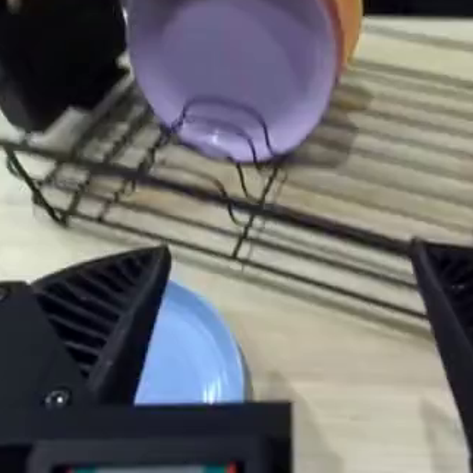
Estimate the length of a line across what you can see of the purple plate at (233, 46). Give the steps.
Actual size ≈ 17.4 cm
Edges: (131, 53), (337, 53)
Apparent size = 337 - 131 = 206 px
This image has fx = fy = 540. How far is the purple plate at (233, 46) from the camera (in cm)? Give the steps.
Depth = focal length * actual size / apparent size = 540 * 17.4 / 206 = 45.6 cm
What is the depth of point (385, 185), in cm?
45.4
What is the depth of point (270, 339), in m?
0.358
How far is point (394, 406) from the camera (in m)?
0.330
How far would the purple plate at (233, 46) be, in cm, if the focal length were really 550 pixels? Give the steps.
Depth = focal length * actual size / apparent size = 550 * 17.4 / 206 = 46.5 cm
